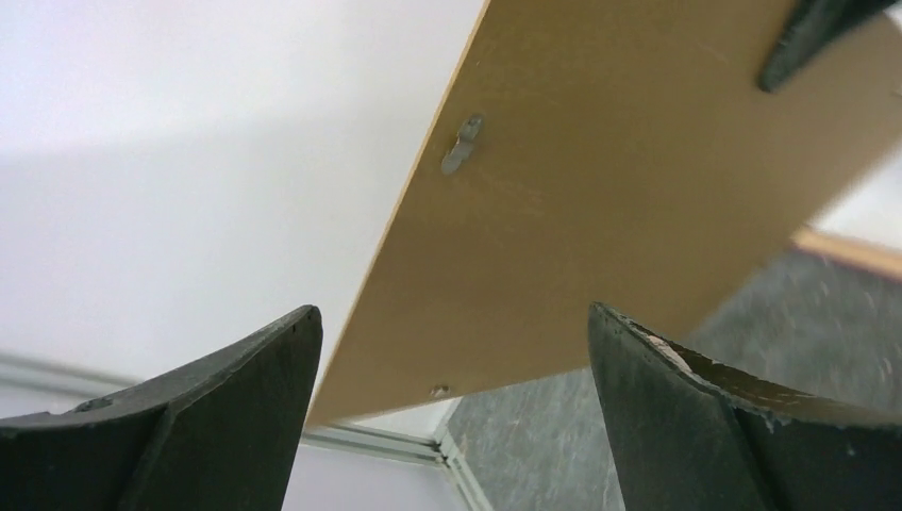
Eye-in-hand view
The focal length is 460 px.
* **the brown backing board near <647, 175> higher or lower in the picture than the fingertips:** higher
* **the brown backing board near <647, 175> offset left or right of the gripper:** right 10 cm
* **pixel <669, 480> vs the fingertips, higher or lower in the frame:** lower
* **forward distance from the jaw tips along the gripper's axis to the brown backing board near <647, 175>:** 9 cm
